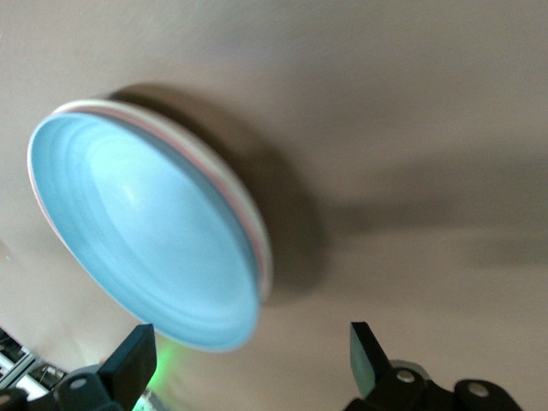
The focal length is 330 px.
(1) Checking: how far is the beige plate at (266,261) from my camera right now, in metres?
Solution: Around 0.220 metres
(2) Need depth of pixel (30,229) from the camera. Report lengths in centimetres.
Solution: Around 43.2 centimetres
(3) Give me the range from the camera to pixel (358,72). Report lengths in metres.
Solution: Around 0.150 metres
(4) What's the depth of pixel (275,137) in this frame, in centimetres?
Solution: Around 18.8 centimetres
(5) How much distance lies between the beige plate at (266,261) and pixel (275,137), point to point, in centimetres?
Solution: Around 8.2 centimetres
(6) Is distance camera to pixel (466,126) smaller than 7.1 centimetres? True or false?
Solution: False
